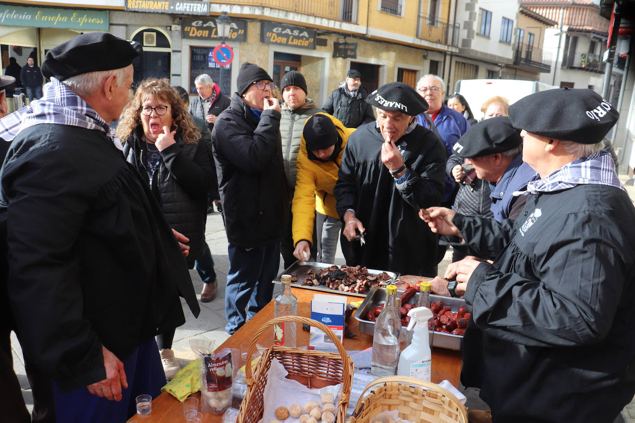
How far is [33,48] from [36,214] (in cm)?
1743

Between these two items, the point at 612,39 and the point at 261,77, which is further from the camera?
the point at 612,39

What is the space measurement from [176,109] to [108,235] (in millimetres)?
1953

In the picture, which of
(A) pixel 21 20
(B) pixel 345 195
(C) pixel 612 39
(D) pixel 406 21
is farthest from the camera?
(D) pixel 406 21

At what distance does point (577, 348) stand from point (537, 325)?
0.62ft

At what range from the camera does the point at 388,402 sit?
1.62 m

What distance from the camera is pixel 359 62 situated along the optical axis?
61.7ft

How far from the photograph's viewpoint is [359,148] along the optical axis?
3379 millimetres

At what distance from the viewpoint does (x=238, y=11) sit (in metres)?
15.2

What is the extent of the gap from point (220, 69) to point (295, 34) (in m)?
2.97

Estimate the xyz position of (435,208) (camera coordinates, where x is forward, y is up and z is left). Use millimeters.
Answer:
(2510, 14, -629)

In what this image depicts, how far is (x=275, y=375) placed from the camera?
1707 millimetres

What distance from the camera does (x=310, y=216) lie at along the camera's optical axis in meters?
3.44

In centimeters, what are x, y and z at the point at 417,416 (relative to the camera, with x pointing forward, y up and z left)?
(161, -70, -34)

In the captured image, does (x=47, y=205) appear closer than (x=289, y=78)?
Yes

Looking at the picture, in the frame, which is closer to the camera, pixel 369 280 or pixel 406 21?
pixel 369 280

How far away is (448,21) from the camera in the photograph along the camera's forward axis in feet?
72.6

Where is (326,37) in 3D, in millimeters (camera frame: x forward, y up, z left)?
(17500, 6482, -318)

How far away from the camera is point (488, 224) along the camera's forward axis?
2.33 meters

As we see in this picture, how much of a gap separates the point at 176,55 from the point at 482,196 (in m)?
14.4

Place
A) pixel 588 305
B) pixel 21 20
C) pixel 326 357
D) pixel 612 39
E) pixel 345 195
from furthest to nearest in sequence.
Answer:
pixel 21 20, pixel 612 39, pixel 345 195, pixel 326 357, pixel 588 305

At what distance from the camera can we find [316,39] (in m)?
17.2

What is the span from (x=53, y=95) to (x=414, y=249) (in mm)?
2414
